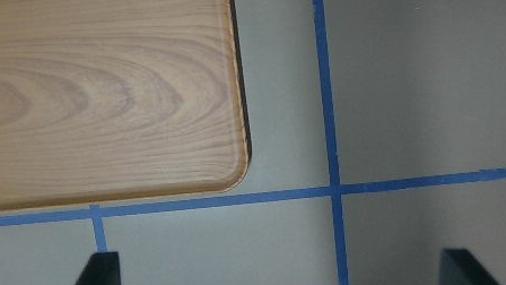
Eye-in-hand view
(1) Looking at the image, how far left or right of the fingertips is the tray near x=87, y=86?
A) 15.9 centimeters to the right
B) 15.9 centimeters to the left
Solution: B
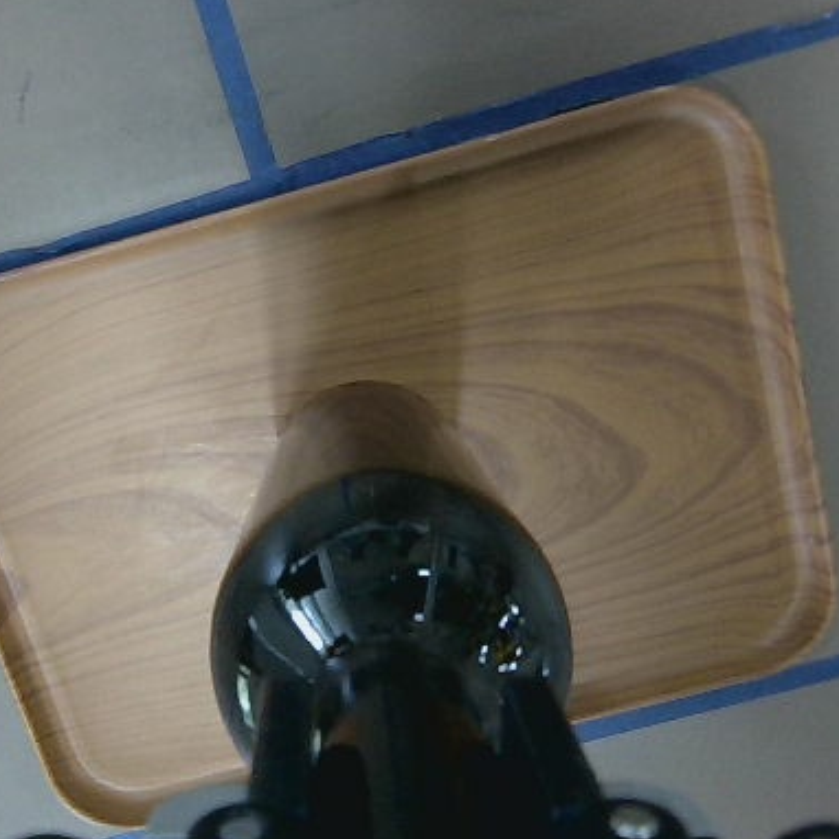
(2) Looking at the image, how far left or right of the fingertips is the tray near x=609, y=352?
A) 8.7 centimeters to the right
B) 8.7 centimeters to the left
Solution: A
